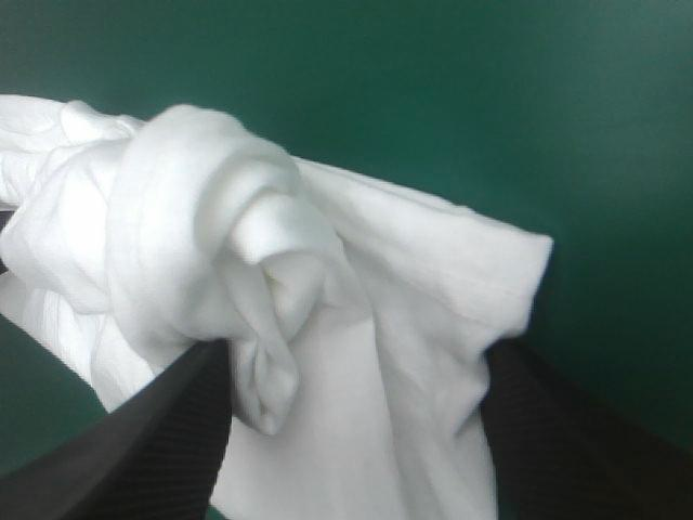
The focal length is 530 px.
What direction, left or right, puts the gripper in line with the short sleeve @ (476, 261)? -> Right.
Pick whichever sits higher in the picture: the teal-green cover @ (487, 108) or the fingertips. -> The teal-green cover @ (487, 108).
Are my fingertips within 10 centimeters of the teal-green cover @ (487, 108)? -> Yes.
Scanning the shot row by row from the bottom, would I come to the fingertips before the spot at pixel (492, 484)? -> No.
